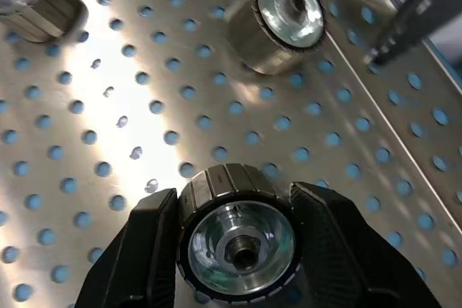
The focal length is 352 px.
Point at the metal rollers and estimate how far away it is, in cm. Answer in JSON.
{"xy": [239, 240], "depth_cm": 9.7}
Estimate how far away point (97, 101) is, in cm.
14.8
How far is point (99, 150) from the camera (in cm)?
14.3
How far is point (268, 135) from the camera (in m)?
0.148
